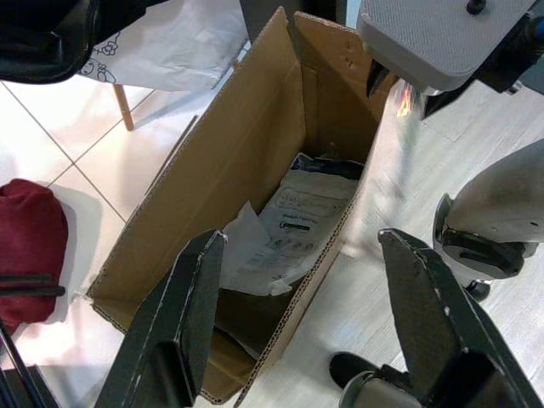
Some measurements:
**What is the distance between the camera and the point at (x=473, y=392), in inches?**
Around 2.6in.

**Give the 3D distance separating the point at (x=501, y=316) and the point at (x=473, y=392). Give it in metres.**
The distance is about 0.665m.

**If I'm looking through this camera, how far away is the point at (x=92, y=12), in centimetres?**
42.9cm, roughly.

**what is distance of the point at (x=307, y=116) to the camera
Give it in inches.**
That's 25.0in.

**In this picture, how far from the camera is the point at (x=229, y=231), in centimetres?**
Its depth is about 56.5cm.

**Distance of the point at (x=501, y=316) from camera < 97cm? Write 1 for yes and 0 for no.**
1

